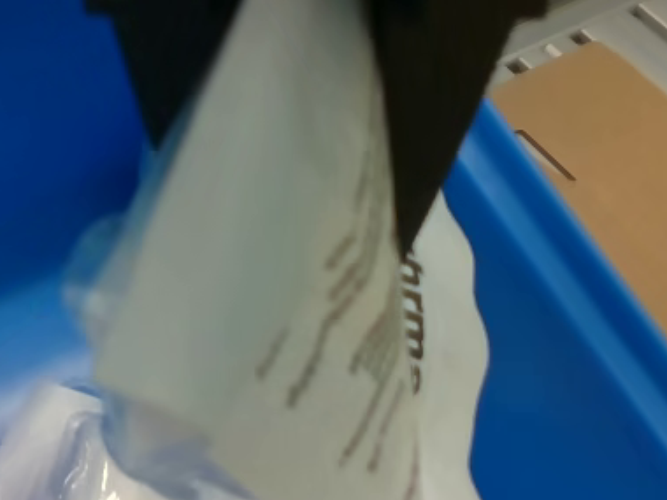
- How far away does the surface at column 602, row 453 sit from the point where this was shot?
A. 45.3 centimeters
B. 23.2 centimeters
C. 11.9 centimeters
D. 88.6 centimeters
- B
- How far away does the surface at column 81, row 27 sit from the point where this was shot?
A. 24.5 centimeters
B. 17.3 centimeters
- A
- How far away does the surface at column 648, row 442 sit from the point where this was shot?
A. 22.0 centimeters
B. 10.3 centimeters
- A
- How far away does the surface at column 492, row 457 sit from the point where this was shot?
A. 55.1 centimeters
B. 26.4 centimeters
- B
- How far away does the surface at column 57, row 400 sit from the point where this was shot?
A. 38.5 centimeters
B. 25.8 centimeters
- B
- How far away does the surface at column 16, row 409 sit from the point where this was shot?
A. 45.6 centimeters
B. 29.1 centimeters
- B
